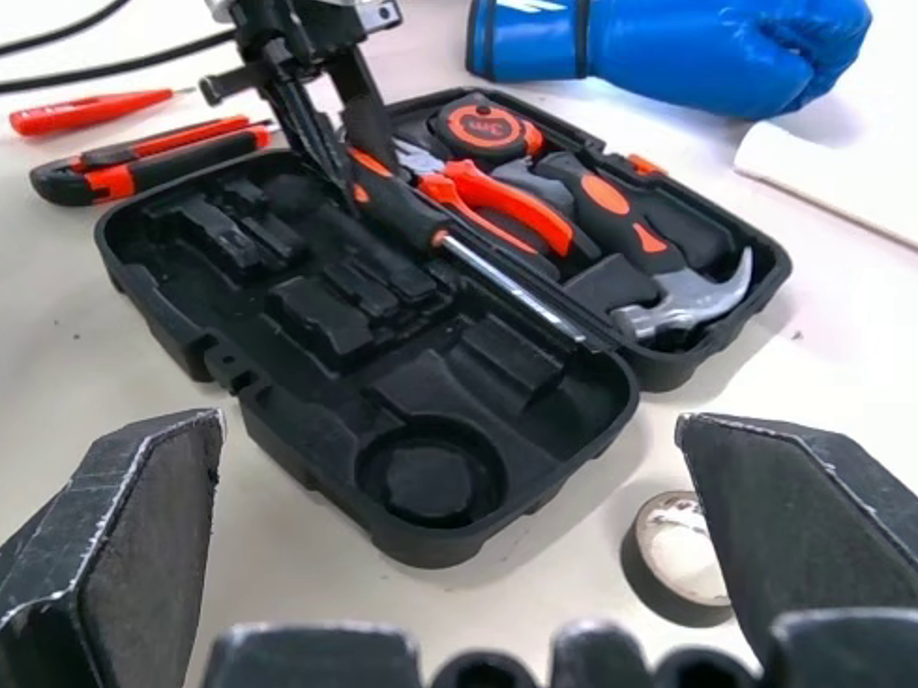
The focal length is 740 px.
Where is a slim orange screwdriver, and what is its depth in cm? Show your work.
Position in the image: (98, 107)
Opposite edges: (11, 127), (173, 96)
Apparent size = sqrt((173 - 11)**2 + (127 - 96)**2) = 165 px
True size ~ 10.1 cm
Depth = focal length * true size / apparent size = 740 * 10.1 / 165 = 45.3 cm
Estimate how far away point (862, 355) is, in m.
0.358
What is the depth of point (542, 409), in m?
0.302
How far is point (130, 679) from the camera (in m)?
0.064
